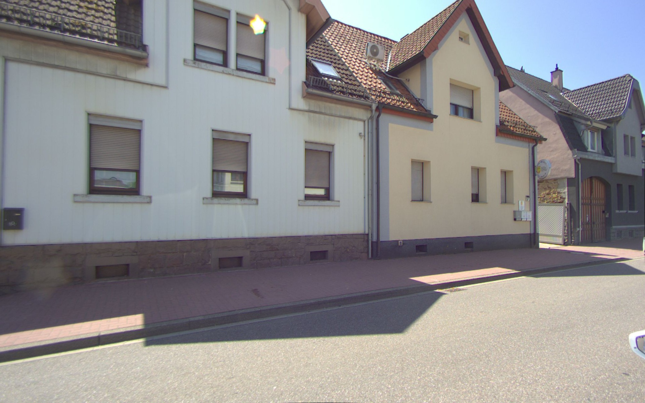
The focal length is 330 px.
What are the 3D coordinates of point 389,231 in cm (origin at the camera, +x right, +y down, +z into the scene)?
(200, 82, 1031)

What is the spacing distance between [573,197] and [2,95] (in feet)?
69.4

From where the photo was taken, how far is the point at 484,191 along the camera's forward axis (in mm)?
12880

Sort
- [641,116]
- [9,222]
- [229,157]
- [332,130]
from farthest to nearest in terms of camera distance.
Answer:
1. [641,116]
2. [332,130]
3. [229,157]
4. [9,222]

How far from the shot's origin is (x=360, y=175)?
9.92 meters

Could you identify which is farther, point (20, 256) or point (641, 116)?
point (641, 116)

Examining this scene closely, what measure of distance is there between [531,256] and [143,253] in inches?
433

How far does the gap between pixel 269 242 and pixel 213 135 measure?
9.36 ft

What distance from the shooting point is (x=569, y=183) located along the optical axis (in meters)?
16.8

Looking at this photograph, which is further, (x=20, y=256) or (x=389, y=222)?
(x=389, y=222)

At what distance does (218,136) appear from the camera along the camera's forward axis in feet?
26.0

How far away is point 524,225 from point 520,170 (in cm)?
228

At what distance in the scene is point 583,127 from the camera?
18.1m

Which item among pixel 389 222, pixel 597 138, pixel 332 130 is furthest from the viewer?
pixel 597 138

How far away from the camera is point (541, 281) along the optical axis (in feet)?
23.9

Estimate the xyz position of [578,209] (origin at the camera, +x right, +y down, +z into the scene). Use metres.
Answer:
(13.56, 0.29, 17.70)

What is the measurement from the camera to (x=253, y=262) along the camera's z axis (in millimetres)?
8193

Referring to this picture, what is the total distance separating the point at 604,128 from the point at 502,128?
1094 centimetres

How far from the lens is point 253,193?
27.1ft

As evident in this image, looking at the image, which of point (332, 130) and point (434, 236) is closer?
point (332, 130)

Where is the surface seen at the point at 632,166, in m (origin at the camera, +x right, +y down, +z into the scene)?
(18.93, -2.21, 20.36)

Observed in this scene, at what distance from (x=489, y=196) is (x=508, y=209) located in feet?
4.49

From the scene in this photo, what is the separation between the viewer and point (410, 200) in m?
10.8
